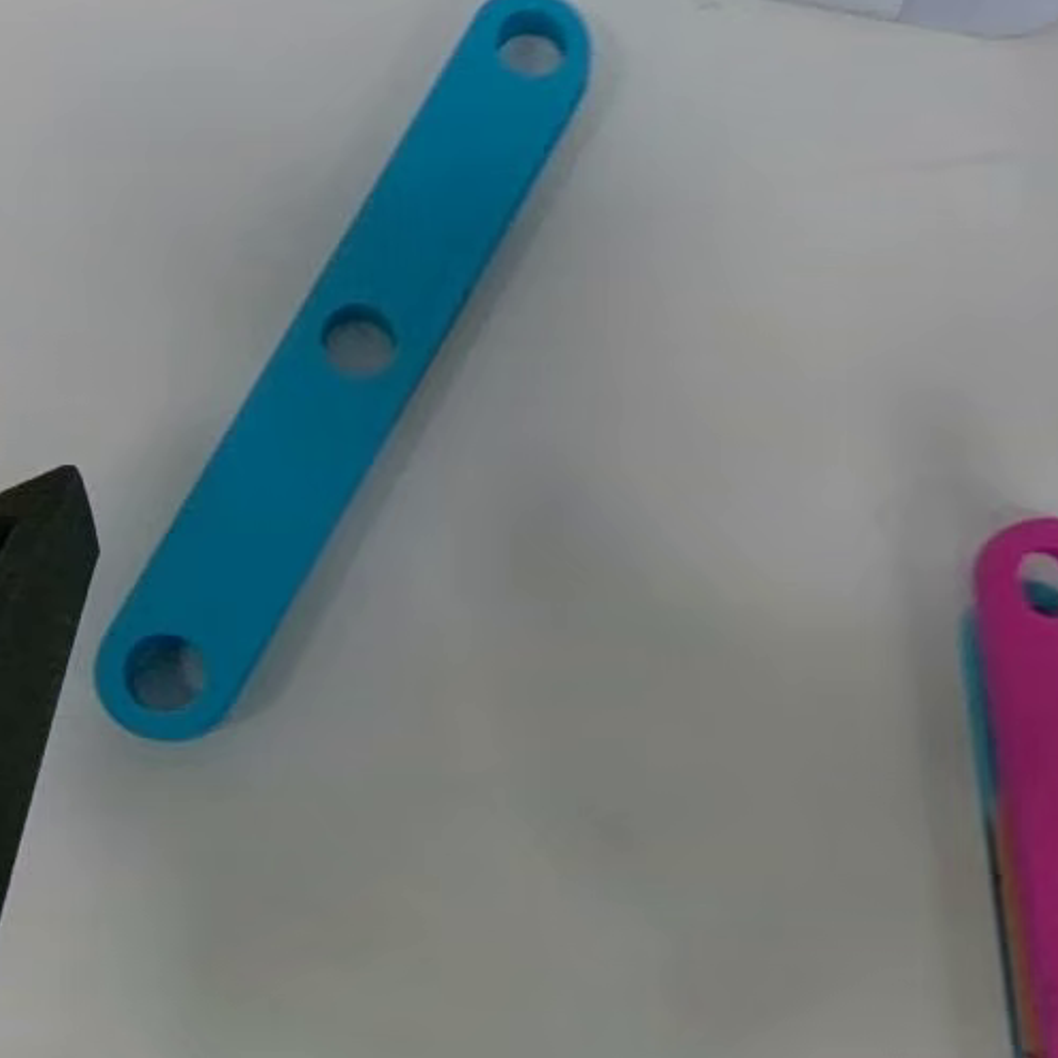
> In the real world, how wide is the blue strip at (267,500)?
I'd put it at 1.9 cm.
> How long is the blue strip at (267,500) at its longest point?
12.2 cm end to end.
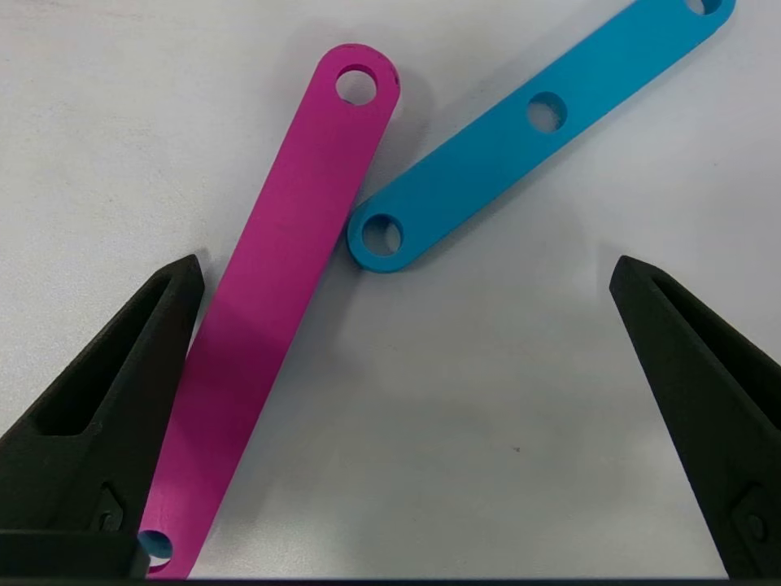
> In the real world, how wide is the pink plastic strip at (296,220)?
I'd put it at 1.9 cm.
> How long is the pink plastic strip at (296,220) at its longest point?
11.6 cm end to end.
